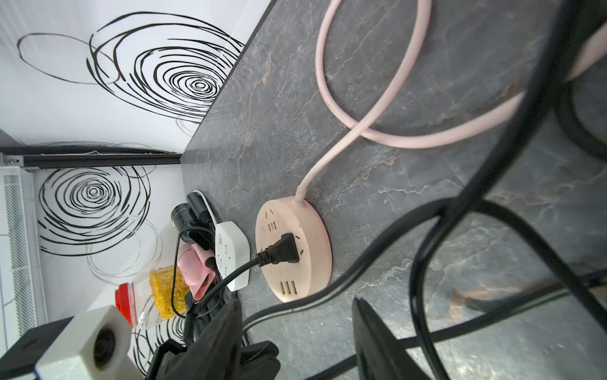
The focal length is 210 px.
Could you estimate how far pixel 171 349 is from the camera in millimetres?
186

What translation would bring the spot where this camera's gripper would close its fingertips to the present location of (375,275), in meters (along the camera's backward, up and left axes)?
(-0.081, -0.016, -0.065)

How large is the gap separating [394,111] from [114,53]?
435 mm

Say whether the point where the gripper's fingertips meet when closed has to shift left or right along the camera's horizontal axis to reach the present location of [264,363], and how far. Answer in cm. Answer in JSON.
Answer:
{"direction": "left", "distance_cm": 2.3}

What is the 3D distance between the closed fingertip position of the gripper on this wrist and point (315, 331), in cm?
18.3

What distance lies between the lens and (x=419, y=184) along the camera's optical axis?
143 millimetres

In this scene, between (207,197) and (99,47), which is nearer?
(99,47)

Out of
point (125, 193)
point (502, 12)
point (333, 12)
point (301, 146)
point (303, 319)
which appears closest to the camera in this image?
point (502, 12)

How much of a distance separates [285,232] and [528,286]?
17.3 cm

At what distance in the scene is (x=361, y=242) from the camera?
18.5cm

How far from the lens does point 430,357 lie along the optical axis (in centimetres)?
14.3

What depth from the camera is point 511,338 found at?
11.3 cm

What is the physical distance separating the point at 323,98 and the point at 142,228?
780 millimetres

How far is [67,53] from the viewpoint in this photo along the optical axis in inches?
12.86

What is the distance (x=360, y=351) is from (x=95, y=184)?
2.867ft

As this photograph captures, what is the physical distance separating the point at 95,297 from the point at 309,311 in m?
0.737

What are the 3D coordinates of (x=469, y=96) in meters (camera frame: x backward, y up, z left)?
(-0.118, 0.048, -0.096)

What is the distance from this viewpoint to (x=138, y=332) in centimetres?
66.8

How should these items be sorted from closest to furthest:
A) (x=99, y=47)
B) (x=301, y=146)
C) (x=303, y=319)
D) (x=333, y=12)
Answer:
(x=333, y=12), (x=301, y=146), (x=303, y=319), (x=99, y=47)

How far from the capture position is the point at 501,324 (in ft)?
0.381

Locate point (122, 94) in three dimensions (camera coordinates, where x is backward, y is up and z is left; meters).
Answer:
(-0.441, 0.184, 0.365)

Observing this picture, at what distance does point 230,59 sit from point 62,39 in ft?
0.756

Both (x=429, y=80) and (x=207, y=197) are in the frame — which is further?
(x=207, y=197)

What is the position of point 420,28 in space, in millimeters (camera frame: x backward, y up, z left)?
(-127, 90, -74)

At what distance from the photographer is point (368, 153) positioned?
171 millimetres

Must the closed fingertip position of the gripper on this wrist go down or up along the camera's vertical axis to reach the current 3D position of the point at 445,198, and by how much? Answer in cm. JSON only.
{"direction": "up", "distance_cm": 4.5}

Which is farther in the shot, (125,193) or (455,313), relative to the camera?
(125,193)
